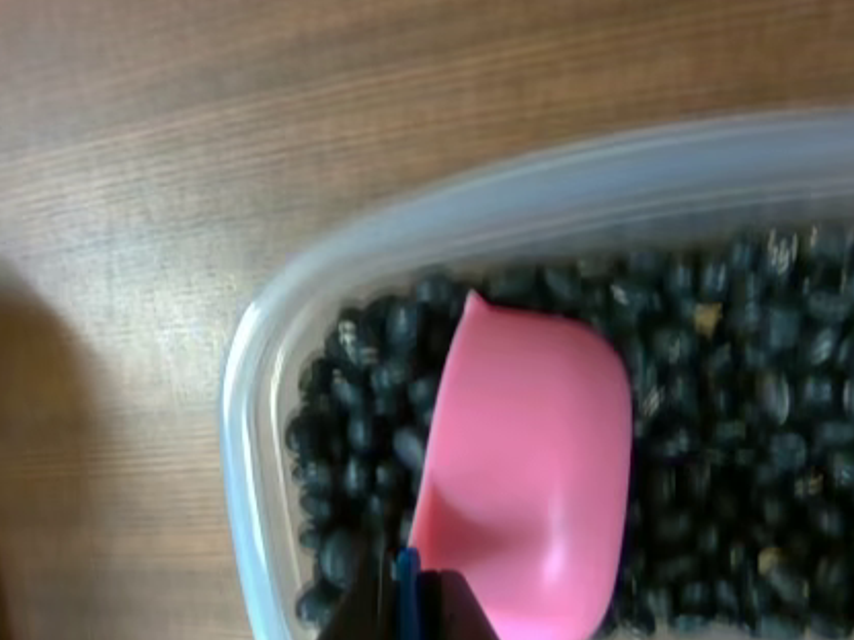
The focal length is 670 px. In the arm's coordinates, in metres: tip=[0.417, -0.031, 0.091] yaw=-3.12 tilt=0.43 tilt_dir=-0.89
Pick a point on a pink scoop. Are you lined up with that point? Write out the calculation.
Pink scoop: pixel (520, 513)
Spot straight below the gripper: (445, 543)
Gap right in the image ~ 0.012 m
Gap up in the image ~ 0.004 m
Image right, in the arm's axes = (cos(yaw), sin(yaw)) = (cos(-3.12), sin(-3.12)) = (-1.000, -0.022)
Image up, in the arm's axes = (-sin(yaw), cos(yaw)) = (0.022, -1.000)
Move = gap right * image right + gap up * image up = 0.012 * (-1.000, -0.022) + 0.004 * (0.022, -1.000) = (-0.012, -0.004) m
Target = tip + move = (0.417, -0.031) + (-0.012, -0.004) = (0.405, -0.035) m
Length of the move = sqrt((-0.012)**2 + (-0.004)**2) = 0.013 m
Lined up (within 0.02 m)? 0.013 < 0.02, so yes
